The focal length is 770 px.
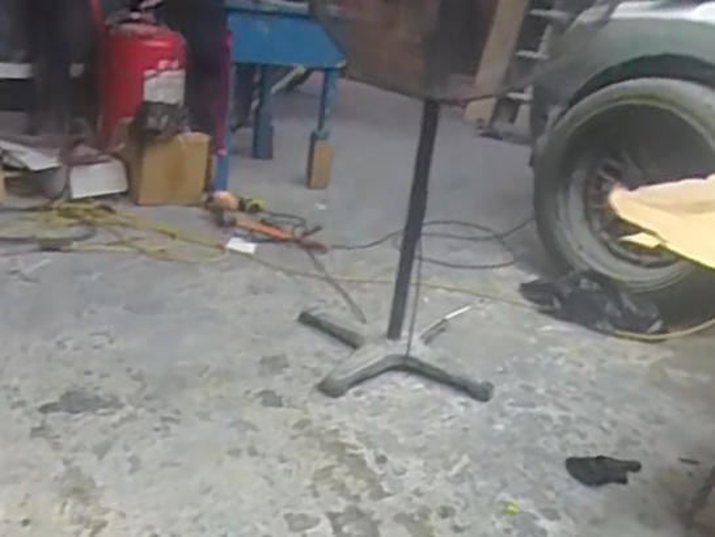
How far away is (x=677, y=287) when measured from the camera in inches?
97.66

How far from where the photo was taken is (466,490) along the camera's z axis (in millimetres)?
1407

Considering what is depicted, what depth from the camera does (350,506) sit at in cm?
131.7

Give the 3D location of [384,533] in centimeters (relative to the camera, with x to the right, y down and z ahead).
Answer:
(4.4, 43.6, 125.8)

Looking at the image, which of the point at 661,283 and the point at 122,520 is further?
the point at 661,283

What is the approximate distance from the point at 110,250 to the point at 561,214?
57.29 inches

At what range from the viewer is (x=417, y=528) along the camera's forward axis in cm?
128.5

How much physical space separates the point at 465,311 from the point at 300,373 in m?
0.670

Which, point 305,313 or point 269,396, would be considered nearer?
point 269,396

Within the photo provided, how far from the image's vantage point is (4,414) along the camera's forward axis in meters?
1.431

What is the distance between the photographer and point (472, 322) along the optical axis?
7.126 ft

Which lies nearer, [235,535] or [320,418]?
[235,535]

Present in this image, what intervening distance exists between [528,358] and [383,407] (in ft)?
1.668

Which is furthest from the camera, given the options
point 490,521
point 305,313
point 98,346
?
point 305,313

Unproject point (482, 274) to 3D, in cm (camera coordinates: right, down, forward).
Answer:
(39.8, 1.9, 243.7)

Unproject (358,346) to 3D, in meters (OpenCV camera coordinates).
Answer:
(0.002, 0.185, 1.817)

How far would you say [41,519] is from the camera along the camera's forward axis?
1.177 metres

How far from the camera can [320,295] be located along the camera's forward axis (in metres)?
2.178

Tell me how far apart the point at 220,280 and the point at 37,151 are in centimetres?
86.4

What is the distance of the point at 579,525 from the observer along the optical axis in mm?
1375

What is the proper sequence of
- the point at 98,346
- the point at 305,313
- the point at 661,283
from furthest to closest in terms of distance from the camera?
the point at 661,283
the point at 305,313
the point at 98,346

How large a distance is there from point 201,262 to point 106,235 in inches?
11.38

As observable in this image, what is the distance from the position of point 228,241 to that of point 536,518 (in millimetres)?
1394
